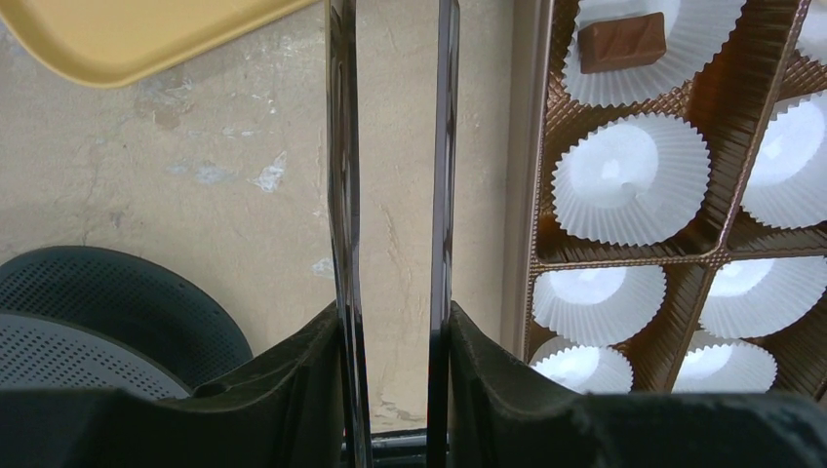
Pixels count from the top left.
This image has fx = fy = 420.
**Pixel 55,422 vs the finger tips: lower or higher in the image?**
In the image, pixel 55,422 appears lower than the finger tips.

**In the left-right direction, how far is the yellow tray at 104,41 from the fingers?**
To line the gripper up with the yellow tray, it needs to move 142 millimeters to the left.

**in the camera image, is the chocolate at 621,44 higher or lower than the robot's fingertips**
In the camera image, the chocolate at 621,44 appears higher than the robot's fingertips.

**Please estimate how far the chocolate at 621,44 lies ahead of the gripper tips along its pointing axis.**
The gripper's remaining advance to be level with the chocolate at 621,44 is 111 millimeters.

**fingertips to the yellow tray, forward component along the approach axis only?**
The gripper's remaining advance to be level with the yellow tray is 119 millimeters.

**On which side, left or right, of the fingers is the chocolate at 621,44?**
To reach the chocolate at 621,44, the hand has to go right.

